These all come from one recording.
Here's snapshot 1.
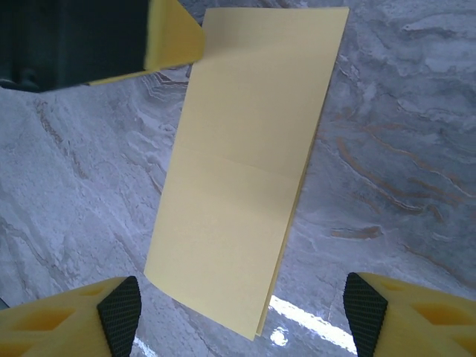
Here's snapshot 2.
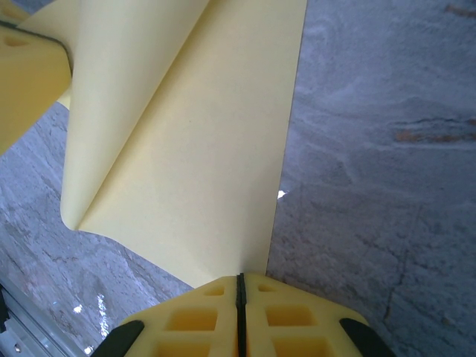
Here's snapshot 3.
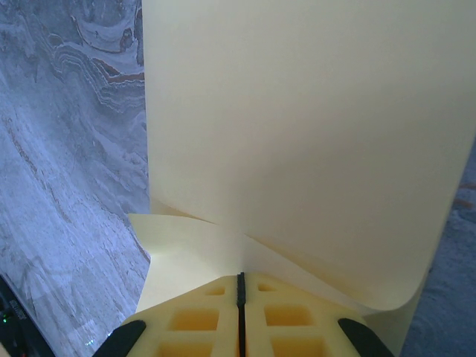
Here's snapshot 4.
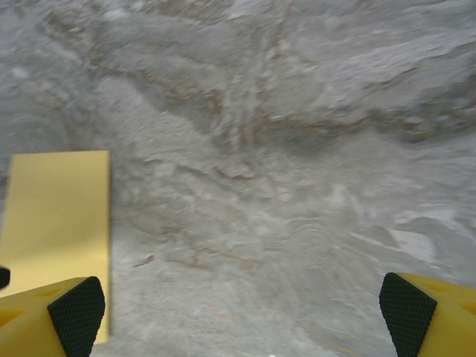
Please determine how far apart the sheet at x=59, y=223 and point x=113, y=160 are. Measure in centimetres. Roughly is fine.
8
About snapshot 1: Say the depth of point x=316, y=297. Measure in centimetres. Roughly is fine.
15
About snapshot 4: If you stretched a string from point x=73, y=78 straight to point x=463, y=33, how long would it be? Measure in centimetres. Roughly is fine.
42
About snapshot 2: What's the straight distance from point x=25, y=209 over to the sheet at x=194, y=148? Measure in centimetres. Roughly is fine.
16
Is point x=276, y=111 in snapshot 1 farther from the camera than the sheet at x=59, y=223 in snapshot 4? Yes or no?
No
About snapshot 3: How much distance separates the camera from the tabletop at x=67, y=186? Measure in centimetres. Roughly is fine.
18
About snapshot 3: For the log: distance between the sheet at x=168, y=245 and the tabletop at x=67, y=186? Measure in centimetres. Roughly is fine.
10
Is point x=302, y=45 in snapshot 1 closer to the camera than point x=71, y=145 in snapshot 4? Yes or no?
Yes
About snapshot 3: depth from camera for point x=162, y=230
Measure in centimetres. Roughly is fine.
12
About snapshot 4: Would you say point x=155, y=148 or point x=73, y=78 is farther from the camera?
point x=73, y=78
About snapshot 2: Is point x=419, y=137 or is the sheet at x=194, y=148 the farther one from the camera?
sheet at x=194, y=148
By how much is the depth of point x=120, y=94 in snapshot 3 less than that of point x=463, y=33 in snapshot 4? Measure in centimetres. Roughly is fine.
14
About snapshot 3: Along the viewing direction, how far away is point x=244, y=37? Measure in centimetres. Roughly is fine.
8
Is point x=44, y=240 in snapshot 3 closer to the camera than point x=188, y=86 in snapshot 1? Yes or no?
No
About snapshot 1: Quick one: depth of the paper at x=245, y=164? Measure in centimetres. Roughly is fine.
18
